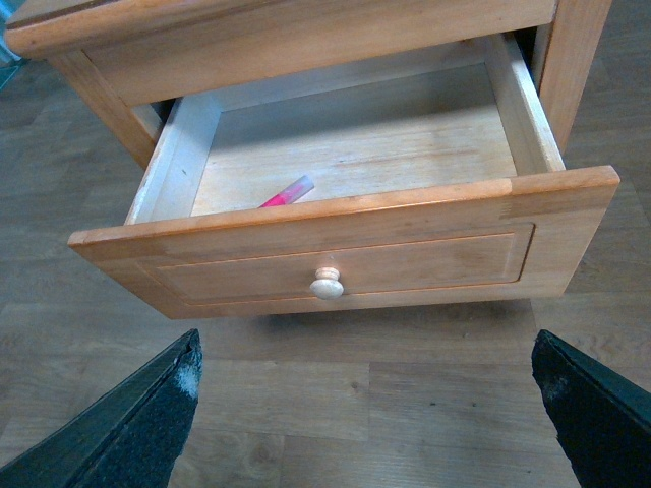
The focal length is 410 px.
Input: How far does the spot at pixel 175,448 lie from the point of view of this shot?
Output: 0.086 m
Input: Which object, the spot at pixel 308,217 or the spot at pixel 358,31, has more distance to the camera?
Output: The spot at pixel 358,31
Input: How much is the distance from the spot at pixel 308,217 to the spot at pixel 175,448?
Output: 0.185 m
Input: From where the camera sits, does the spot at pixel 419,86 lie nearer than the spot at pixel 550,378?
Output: No
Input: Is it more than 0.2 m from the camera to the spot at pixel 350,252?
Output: Yes
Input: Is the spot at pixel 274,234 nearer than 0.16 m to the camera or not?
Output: No
